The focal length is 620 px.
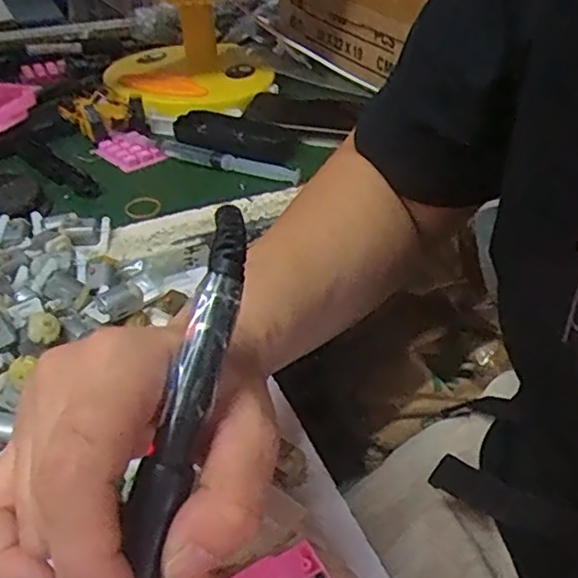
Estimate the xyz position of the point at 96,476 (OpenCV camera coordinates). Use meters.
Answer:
(-0.049, 0.048, 0.160)

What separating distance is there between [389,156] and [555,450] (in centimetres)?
19.0

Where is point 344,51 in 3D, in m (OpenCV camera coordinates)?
(0.065, -0.277, 0.727)

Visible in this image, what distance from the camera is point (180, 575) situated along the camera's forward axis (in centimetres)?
17.5

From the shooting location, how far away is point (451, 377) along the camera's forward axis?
96.3 centimetres

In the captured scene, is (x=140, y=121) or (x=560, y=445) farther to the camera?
(x=140, y=121)

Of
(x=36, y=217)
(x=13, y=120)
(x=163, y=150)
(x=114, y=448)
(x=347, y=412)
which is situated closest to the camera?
(x=114, y=448)

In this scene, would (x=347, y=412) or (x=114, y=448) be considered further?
(x=347, y=412)

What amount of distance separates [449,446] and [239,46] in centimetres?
62.7

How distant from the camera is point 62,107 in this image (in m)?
0.652

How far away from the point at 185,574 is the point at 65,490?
0.144ft

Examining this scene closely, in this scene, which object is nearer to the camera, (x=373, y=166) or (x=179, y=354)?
(x=179, y=354)

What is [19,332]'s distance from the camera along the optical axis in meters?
0.370

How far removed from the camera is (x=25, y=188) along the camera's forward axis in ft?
1.760

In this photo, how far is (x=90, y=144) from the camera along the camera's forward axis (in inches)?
24.45

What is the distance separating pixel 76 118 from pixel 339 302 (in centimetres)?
42.5

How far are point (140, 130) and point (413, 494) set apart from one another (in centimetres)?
42.5

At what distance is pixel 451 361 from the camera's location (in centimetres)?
95.8

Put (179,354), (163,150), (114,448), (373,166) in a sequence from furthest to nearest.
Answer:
(163,150) > (373,166) > (179,354) > (114,448)

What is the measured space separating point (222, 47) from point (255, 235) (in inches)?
16.01

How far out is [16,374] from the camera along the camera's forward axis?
335 millimetres

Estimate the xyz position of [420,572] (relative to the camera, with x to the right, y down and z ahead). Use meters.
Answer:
(0.077, 0.168, 0.367)

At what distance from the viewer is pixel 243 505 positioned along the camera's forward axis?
7.16 inches
